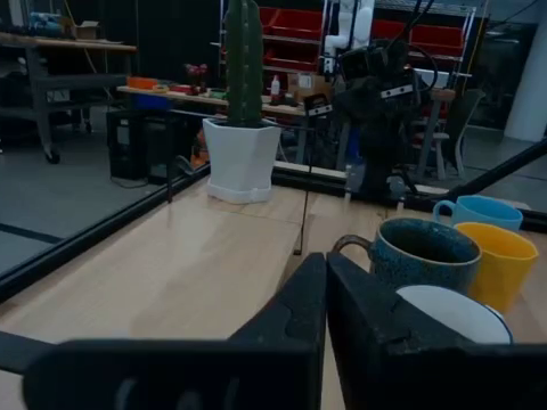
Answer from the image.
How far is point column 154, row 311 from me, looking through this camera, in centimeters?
30.5
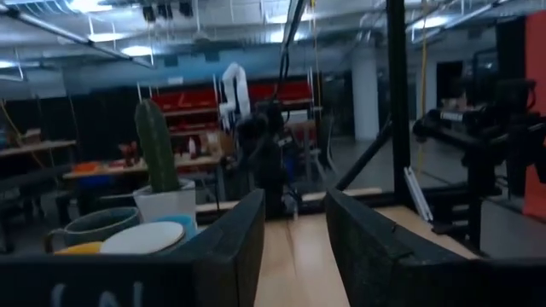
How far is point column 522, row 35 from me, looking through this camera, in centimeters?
202.5
